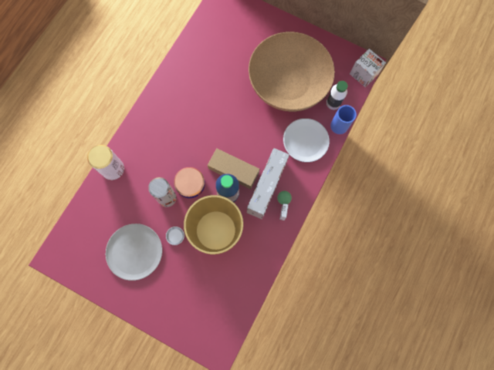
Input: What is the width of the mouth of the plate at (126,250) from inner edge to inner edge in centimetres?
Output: 15.0
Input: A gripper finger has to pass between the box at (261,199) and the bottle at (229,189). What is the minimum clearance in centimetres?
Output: 4.0
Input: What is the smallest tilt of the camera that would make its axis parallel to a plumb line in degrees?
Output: 14
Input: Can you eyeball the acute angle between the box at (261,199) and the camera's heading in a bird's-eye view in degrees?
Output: 19
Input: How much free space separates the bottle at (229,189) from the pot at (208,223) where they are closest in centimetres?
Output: 0.8
